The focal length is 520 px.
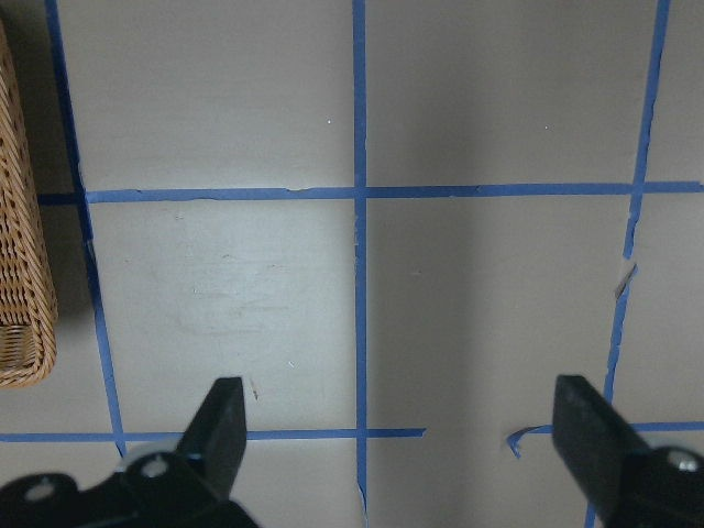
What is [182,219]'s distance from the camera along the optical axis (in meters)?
0.434

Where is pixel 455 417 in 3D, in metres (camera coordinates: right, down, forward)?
(0.090, 0.147, 0.488)

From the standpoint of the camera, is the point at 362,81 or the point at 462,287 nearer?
the point at 362,81

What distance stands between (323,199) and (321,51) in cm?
11.6

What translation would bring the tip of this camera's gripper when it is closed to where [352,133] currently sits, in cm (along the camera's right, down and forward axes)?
(-1.8, -14.3, 25.6)

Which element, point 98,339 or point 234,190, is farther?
point 98,339

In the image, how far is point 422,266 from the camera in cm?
44.7

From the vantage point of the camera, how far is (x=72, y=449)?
495mm

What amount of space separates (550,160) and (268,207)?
0.236 m

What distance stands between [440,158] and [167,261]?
247 millimetres

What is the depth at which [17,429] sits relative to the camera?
0.488 m

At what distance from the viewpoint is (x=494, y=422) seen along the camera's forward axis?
1.609ft

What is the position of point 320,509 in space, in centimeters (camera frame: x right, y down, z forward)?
(-4.1, 24.9, 51.7)

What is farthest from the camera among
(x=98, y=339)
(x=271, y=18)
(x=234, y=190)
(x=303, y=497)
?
(x=303, y=497)

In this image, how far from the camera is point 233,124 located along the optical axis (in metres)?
0.412

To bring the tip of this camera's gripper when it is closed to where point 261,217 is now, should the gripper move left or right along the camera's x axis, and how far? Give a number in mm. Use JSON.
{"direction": "left", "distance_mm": 96}

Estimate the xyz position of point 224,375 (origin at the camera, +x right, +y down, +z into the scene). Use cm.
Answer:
(-12.6, 10.4, 47.5)

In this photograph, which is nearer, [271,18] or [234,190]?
[271,18]

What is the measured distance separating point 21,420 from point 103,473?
0.092 metres

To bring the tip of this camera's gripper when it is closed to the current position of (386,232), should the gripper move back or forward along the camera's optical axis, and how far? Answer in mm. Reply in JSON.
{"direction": "forward", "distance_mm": 279}

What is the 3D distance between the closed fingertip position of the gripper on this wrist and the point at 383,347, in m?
0.311

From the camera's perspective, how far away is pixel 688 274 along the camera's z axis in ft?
1.475

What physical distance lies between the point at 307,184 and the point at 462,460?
11.99 inches

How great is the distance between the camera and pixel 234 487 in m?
0.509

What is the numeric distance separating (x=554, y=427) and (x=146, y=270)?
0.388 metres

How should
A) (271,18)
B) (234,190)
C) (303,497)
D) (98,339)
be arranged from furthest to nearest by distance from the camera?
(303,497) → (98,339) → (234,190) → (271,18)

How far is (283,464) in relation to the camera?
0.502 metres
